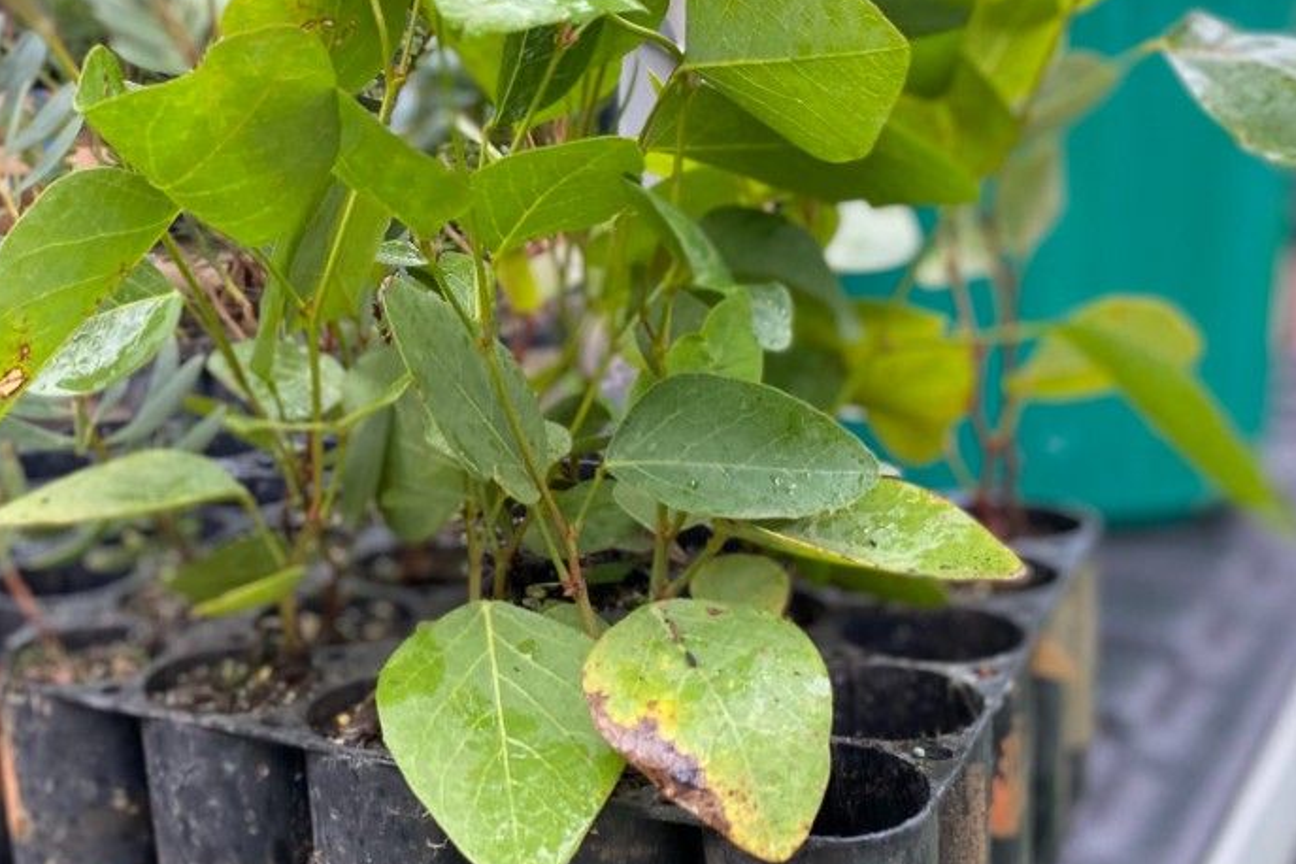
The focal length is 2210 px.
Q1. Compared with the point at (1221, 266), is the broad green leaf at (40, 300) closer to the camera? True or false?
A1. true

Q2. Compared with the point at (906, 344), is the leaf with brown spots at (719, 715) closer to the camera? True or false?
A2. true

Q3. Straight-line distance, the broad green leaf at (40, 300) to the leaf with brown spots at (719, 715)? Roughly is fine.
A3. 201 millimetres

